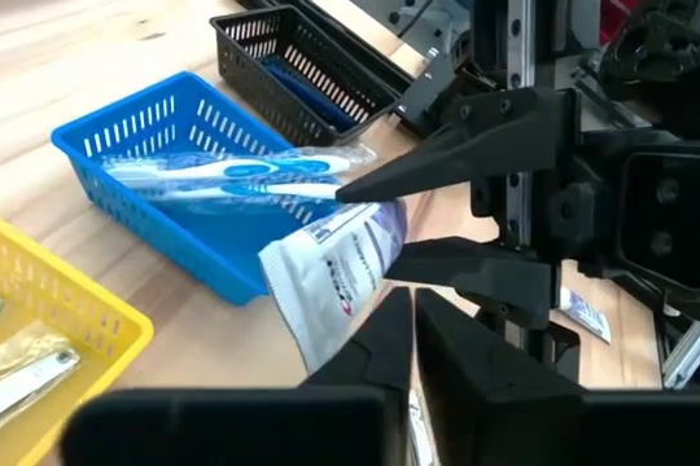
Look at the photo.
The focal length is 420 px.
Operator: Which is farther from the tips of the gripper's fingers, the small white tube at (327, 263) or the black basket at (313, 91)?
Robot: the black basket
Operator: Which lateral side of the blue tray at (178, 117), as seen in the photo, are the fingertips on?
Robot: right
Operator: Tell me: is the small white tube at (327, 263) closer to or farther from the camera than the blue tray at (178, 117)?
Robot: closer
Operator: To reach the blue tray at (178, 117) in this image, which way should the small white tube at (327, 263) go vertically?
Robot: up
